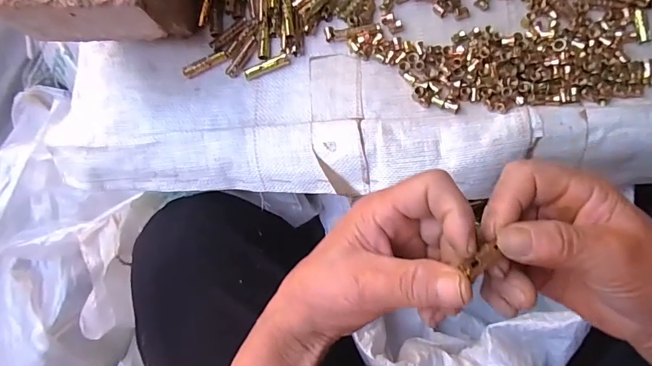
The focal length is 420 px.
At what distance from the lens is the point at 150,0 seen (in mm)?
287

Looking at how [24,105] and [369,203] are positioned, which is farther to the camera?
[24,105]

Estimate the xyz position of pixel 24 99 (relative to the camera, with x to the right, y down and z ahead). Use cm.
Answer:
(-41.1, -11.6, 59.0)

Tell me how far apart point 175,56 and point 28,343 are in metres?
0.392

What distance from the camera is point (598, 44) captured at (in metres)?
0.311

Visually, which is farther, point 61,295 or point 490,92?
point 61,295

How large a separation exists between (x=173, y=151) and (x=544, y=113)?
0.990ft

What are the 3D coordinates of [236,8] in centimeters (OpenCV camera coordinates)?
(-7.7, -15.3, 36.4)

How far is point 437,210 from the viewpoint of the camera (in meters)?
0.209

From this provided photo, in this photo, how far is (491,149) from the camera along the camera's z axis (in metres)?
0.310

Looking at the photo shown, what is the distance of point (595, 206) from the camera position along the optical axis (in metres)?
0.211

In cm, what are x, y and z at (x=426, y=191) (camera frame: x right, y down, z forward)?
(5.2, 0.4, 21.0)

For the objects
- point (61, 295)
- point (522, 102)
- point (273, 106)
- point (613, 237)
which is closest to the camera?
point (613, 237)

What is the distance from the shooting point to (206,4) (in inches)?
14.22

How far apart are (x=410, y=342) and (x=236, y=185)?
8.96 inches

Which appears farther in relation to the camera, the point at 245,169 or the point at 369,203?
the point at 245,169

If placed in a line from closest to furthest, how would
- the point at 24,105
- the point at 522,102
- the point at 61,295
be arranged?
1. the point at 522,102
2. the point at 61,295
3. the point at 24,105

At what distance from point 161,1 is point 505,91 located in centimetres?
26.6

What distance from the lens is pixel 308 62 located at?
1.159 ft

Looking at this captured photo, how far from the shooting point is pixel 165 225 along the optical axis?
14.17 inches

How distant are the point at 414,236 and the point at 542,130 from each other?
0.155 m

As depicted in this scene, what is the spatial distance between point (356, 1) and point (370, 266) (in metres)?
0.241

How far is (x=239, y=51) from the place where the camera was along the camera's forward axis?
0.358 m
